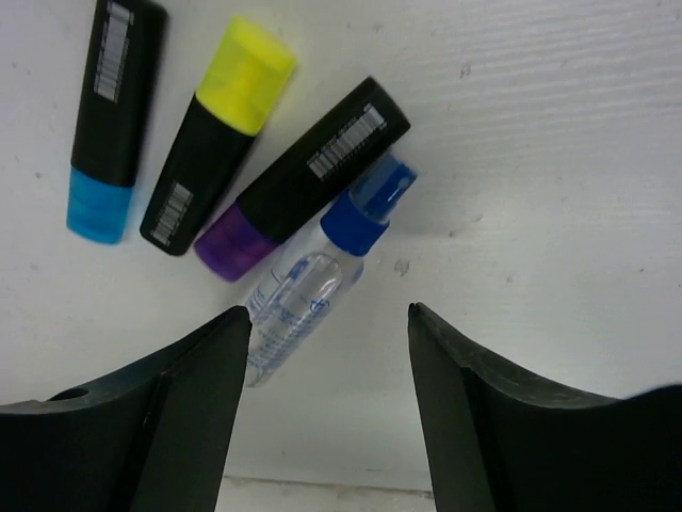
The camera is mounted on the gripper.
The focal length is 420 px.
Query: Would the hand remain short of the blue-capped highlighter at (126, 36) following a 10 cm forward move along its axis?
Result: No.
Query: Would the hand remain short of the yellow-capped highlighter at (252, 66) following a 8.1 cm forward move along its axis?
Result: No.
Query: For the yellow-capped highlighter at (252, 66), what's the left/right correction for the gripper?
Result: My estimate is 1.0 in to the left.
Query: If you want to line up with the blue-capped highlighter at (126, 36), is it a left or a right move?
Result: Left.
